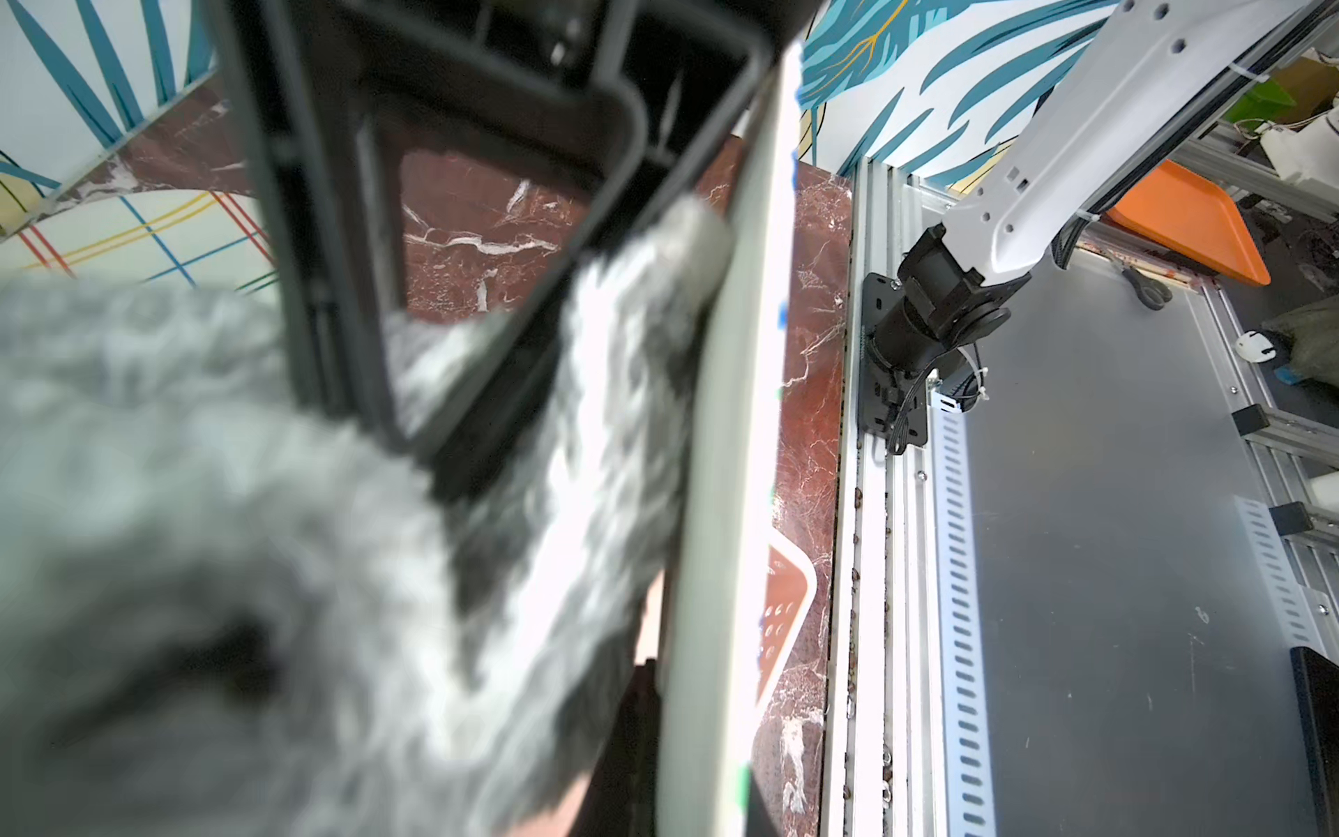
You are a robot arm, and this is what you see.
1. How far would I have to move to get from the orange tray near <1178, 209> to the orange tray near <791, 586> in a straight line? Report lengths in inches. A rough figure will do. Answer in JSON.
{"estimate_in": 37}
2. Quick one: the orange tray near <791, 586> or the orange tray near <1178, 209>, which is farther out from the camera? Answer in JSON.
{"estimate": "orange tray near <1178, 209>"}
